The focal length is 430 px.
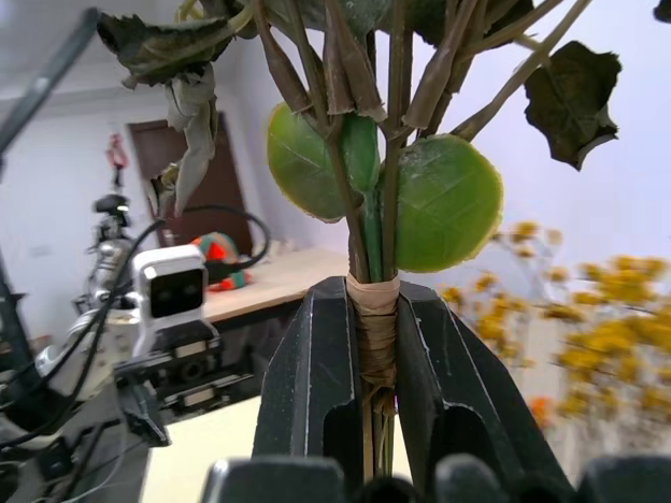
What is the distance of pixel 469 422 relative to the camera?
60mm

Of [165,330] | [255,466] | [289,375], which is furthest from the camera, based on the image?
[165,330]

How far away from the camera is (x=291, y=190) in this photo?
0.09 metres

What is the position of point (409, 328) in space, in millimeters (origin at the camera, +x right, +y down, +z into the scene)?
(13, 14, 78)

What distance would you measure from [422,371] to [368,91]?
4.7 centimetres

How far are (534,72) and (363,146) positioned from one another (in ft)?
0.14

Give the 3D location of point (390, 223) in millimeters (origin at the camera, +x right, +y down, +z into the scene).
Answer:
(10, -5, 79)

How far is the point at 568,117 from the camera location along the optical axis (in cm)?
8.9

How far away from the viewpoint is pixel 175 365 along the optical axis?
0.29 meters

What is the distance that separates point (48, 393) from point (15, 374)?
0.100ft

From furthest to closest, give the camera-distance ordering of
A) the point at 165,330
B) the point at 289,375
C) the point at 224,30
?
the point at 165,330 → the point at 224,30 → the point at 289,375

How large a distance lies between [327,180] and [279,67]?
0.02 m

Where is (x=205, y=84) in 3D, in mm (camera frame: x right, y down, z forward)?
(-30, -38, 97)

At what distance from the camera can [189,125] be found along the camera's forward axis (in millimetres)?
103

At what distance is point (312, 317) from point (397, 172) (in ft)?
0.10

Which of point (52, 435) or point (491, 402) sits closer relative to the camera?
point (491, 402)

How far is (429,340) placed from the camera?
72 millimetres

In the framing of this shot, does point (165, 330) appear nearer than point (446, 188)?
No

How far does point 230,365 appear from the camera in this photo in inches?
12.83

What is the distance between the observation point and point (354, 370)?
6.5 centimetres

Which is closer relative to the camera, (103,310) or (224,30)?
(224,30)

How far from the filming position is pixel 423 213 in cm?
7.9

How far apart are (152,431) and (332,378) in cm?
21.8
